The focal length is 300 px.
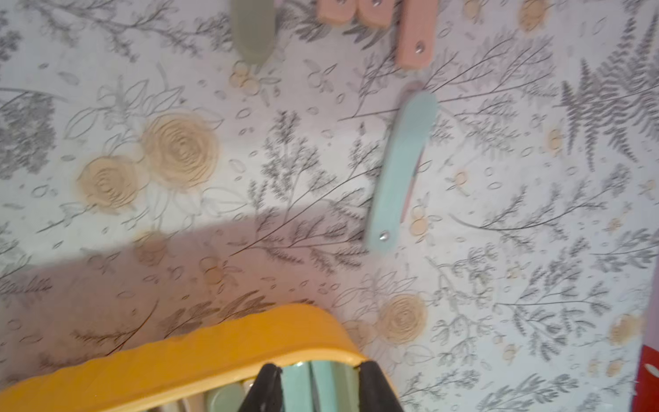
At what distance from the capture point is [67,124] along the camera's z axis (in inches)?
5.78

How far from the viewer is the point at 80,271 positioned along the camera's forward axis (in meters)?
0.159

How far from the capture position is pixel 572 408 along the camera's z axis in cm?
28.0

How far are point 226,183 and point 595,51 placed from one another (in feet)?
0.863

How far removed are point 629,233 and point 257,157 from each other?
307 mm

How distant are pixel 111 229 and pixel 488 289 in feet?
0.844

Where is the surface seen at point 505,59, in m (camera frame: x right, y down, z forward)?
(0.114, -0.089, 0.202)

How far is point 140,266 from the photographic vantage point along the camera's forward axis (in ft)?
0.547

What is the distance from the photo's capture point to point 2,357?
6.17 inches

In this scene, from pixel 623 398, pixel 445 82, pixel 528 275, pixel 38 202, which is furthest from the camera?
pixel 623 398

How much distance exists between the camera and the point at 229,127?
0.166 meters

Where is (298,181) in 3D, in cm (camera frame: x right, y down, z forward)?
(-1.9, -1.4, 18.1)

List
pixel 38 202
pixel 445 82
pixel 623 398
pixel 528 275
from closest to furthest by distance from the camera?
pixel 38 202, pixel 445 82, pixel 528 275, pixel 623 398

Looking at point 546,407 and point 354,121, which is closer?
point 354,121

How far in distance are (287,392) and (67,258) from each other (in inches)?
5.52

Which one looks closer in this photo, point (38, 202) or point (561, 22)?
point (38, 202)

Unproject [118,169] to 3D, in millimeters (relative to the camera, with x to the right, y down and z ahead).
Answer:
(-113, -18, 156)

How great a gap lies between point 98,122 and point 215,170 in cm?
6.1

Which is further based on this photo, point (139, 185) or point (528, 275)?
point (528, 275)

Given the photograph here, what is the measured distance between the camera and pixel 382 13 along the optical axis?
16.9cm

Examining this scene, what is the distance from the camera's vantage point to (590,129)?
0.228m

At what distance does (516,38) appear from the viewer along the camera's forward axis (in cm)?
20.1

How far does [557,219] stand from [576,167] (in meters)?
0.038
